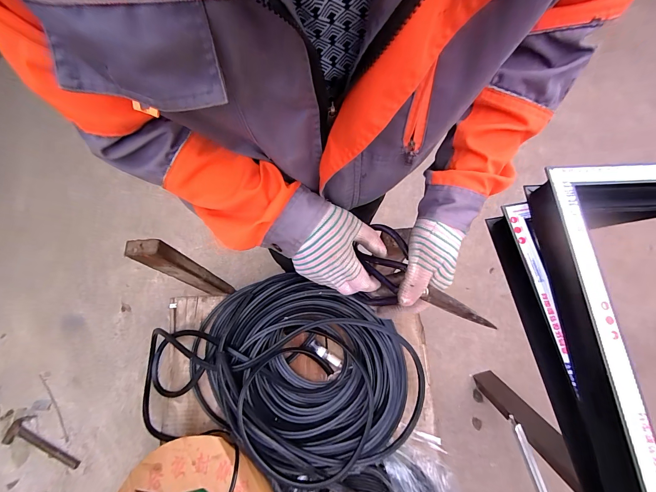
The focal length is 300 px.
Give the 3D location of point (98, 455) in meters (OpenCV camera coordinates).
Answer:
(-0.851, 0.774, 1.113)

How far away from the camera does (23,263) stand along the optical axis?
4.583 feet

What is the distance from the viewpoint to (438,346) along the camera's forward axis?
124.4cm

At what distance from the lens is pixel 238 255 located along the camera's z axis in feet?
4.470

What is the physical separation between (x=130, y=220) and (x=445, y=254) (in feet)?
5.106

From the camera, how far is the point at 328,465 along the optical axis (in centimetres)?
80.1

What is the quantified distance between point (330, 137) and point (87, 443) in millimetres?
1490

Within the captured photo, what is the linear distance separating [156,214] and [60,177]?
74.3 cm

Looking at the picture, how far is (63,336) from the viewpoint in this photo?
1.298 meters

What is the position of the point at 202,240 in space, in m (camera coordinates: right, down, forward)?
(-0.583, -0.026, 1.397)

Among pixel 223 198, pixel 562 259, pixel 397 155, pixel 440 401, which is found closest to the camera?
pixel 397 155

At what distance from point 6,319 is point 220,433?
1179 mm

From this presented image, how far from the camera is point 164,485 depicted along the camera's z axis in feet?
2.585

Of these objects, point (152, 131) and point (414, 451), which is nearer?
point (152, 131)

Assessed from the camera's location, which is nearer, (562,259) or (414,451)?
(562,259)

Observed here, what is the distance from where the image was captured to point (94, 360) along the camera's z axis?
1.242 meters

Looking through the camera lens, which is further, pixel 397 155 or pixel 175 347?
pixel 175 347

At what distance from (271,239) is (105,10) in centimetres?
25.0

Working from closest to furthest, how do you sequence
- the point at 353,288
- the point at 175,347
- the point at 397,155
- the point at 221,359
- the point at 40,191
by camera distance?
the point at 397,155, the point at 353,288, the point at 221,359, the point at 175,347, the point at 40,191

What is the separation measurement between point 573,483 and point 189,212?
169.5cm

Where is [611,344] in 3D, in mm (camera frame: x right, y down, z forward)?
(400, 140, 424)

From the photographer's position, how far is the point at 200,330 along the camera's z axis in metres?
1.030

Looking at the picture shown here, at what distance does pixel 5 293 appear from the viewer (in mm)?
1357
